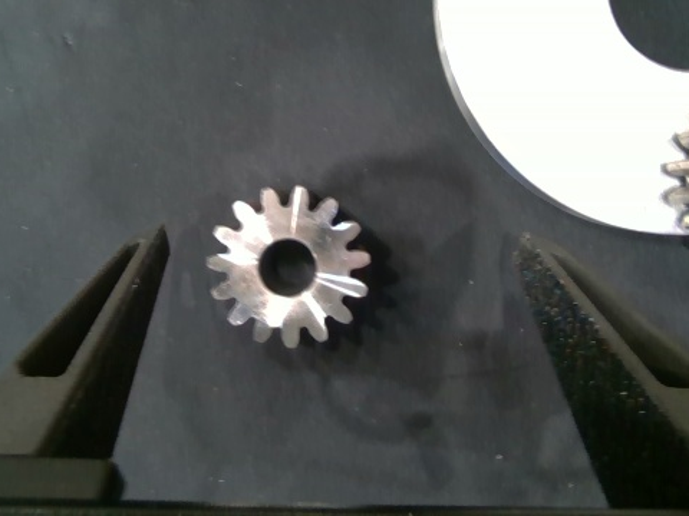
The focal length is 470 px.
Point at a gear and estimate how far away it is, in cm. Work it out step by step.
Position in the image: (289, 264)
Edges: (277, 327), (304, 188)
Size in the image = √((304 - 277)² + (327 - 188)²) = 142 px
True size ≈ 3.7 cm
Distance from the camera = focal length · true size / size in the image = 470 · 3.7 / 142 = 12.2 cm
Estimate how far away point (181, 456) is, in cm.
15.5
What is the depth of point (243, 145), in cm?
14.1
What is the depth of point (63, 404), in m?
0.07
